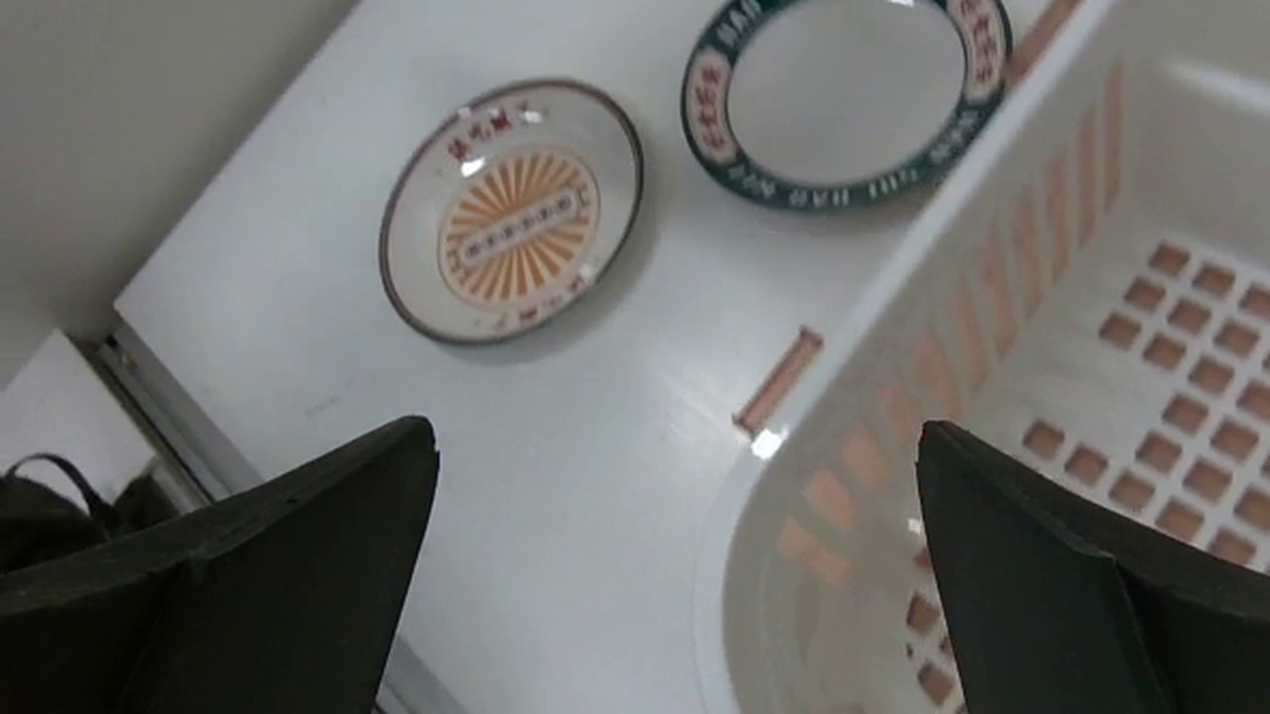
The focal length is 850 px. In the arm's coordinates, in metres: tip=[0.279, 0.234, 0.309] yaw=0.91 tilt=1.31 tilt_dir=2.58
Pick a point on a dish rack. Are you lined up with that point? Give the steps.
Dish rack: at (1127, 294)
Going straight down, the gripper lands at: (906, 607)
Gap right in the picture ≈ 0.120 m
Gap up in the picture ≈ 0.140 m
Picture right, in the arm's axes = (cos(yaw), sin(yaw)) = (cos(0.91), sin(0.91)) = (0.614, 0.790)
Picture up, in the arm's axes = (-sin(yaw), cos(yaw)) = (-0.790, 0.614)
Move = gap right × picture right + gap up × picture up = 0.120 × (0.614, 0.790) + 0.140 × (-0.790, 0.614) = (-0.037, 0.181) m
Goal = tip + move = (0.279, 0.234) + (-0.037, 0.181) = (0.242, 0.415) m
Distance to move = √((-0.037)² + 0.181²) = 0.185 m
Lined up (within 0.02 m)? 0.185 ≥ 0.02, so no
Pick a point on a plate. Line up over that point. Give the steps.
Plate: at (846, 78)
Going straight down, the gripper lands at: (906, 607)
Gap right in the picture ≈ -0.007 m
Gap up in the picture ≈ 0.314 m
Picture right, in the arm's axes = (cos(yaw), sin(yaw)) = (cos(0.91), sin(0.91)) = (0.614, 0.790)
Picture up, in the arm's axes = (-sin(yaw), cos(yaw)) = (-0.790, 0.614)
Move = gap right × picture right + gap up × picture up = -0.007 × (0.614, 0.790) + 0.314 × (-0.790, 0.614) = (-0.252, 0.187) m
Goal = tip + move = (0.279, 0.234) + (-0.252, 0.187) = (0.027, 0.421) m
Distance to move = √((-0.252)² + 0.187²) = 0.314 m
Already lined up (within 0.02 m)? 0.314 ≥ 0.02, so no
